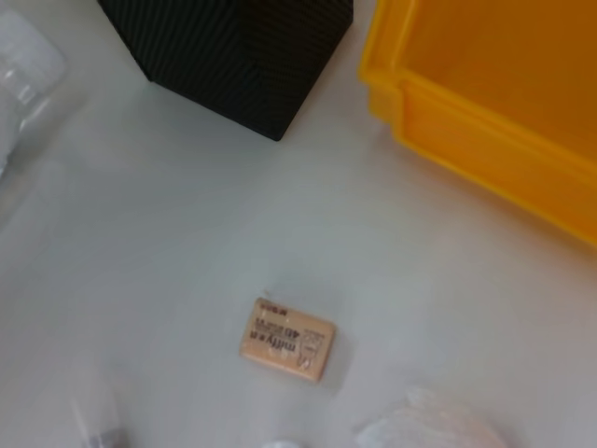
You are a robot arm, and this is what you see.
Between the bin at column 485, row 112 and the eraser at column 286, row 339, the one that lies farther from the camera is the eraser.
